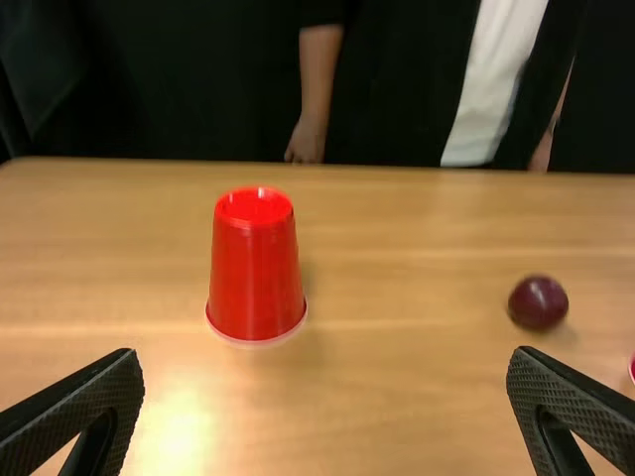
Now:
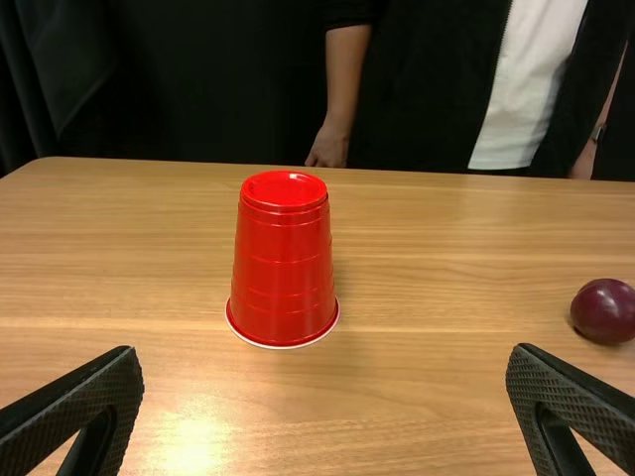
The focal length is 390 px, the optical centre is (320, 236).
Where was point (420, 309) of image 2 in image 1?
[379, 305]
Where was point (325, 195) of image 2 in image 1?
[291, 211]
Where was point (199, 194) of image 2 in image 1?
[176, 196]
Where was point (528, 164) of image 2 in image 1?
[492, 157]
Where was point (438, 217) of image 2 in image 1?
[400, 214]
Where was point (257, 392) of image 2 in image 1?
[235, 384]
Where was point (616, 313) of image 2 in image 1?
[544, 307]
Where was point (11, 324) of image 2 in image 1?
[7, 332]
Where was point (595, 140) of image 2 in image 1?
[551, 132]
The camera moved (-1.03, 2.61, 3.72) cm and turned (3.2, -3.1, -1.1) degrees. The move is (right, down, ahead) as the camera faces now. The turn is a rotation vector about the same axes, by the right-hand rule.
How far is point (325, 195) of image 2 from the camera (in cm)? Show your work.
Same point in image 1: (291, 211)
Lens distortion: small
Corrected for the turn = (291, 211) rotated by (-3.2, 3.1, 1.1) degrees = (312, 233)
Disparity in y = 233 - 195 = 38 px
Pixels from centre = 233 - 236 = -3 px
Depth = (focal length * move down - pixels from centre * move ahead) / disparity = (390 * 2.61 - (-3) * 3.72) / 38 = (1017.9 - (-11.16)) / 38 = 1029.06 / 38 = 27.1 cm
